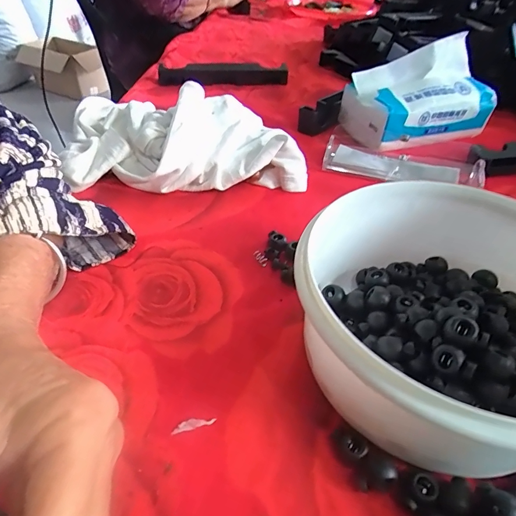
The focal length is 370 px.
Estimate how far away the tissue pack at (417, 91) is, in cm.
43.2
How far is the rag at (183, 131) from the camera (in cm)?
39.2
